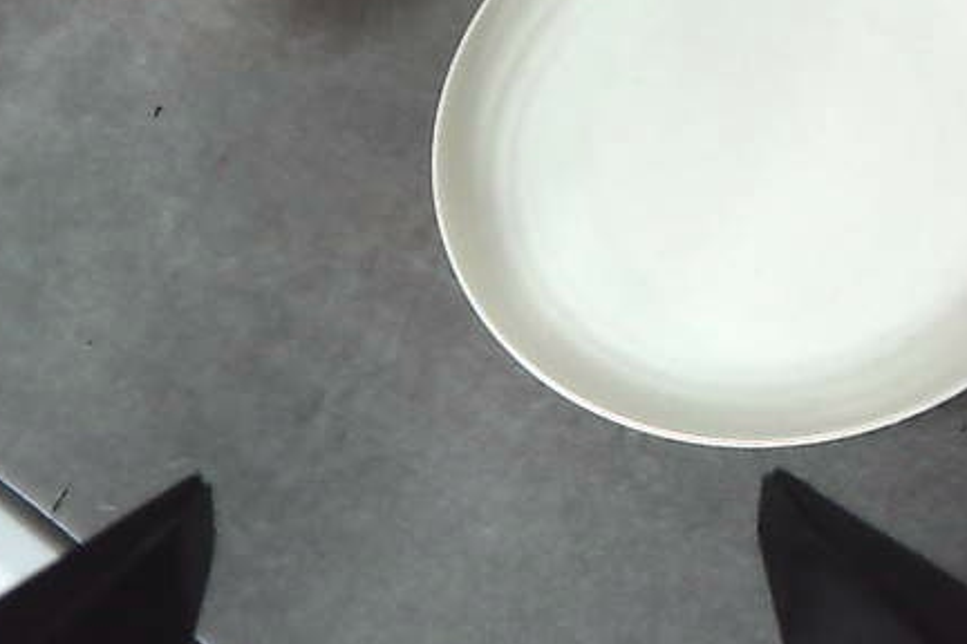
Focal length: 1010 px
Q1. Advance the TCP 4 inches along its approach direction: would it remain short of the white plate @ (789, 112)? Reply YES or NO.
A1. YES

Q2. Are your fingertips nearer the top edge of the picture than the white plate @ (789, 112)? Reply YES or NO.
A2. NO

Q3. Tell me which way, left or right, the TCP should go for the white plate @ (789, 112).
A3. right

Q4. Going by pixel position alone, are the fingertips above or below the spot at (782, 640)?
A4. above

